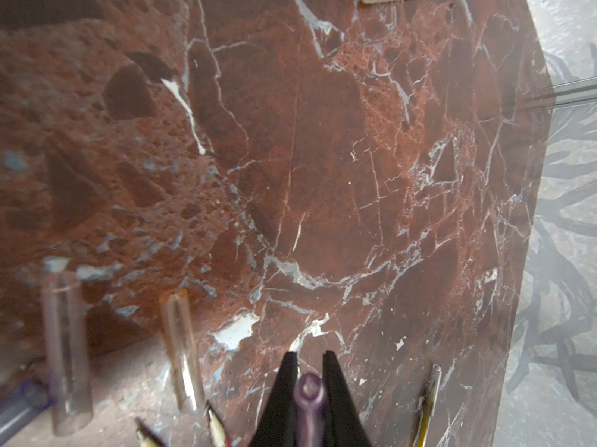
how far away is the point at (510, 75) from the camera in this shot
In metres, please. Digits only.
0.302
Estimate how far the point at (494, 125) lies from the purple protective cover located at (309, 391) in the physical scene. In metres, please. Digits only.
0.350
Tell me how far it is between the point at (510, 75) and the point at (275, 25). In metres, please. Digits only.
0.345
